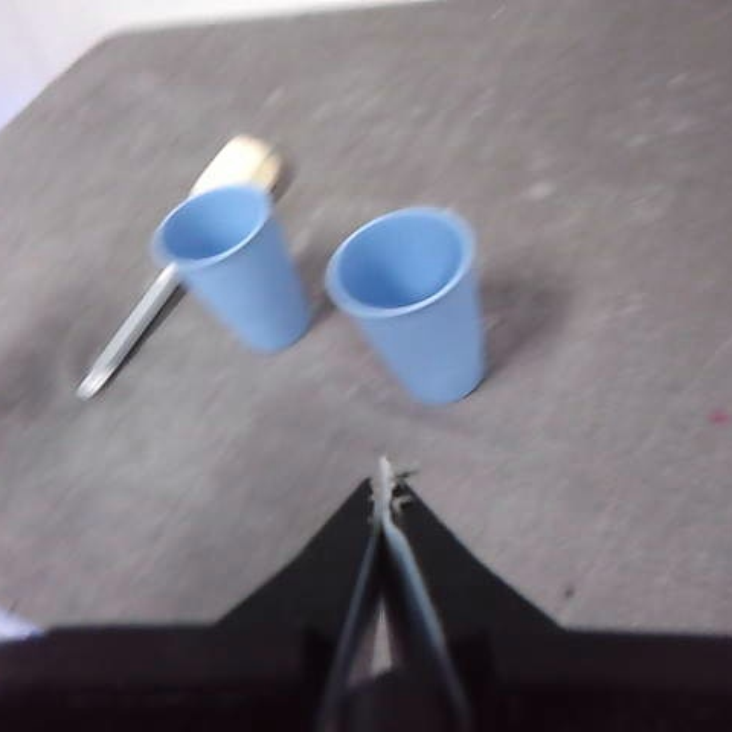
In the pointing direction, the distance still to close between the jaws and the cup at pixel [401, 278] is 31.0 cm.
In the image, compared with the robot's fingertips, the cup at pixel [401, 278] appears higher.
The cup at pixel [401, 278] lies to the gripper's right.
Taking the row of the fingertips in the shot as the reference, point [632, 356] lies above it.
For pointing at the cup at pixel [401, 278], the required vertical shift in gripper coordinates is down.
